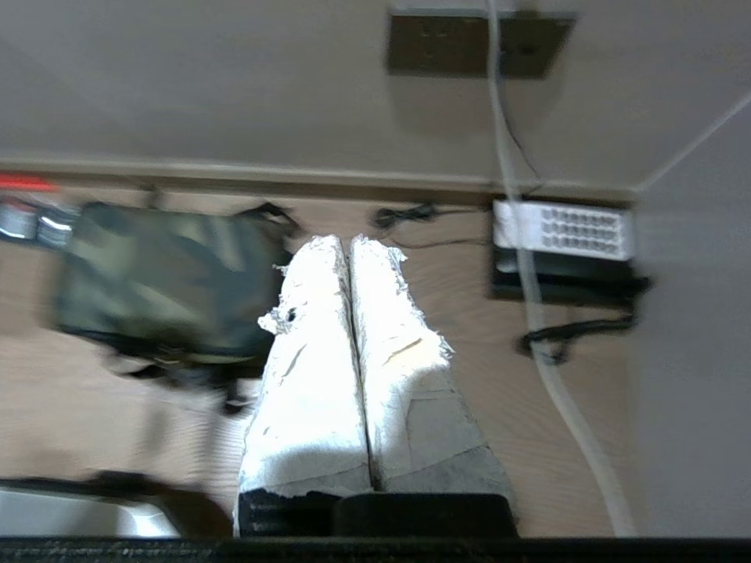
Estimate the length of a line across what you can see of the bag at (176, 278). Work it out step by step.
True span ≈ 21.5 cm
Opposite edges: (176, 365), (177, 212)
Apparent span = √((177 - 176)² + (365 - 212)²) = 153 px
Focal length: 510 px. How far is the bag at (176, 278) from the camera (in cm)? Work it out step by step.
Depth = focal length · true span / apparent span = 510 · 21.5 / 153 = 71.7 cm
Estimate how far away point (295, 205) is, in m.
0.902
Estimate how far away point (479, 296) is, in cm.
82.8
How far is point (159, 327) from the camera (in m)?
0.687
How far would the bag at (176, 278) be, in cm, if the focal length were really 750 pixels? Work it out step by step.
Depth = focal length · true span / apparent span = 750 · 21.5 / 153 = 105.4 cm
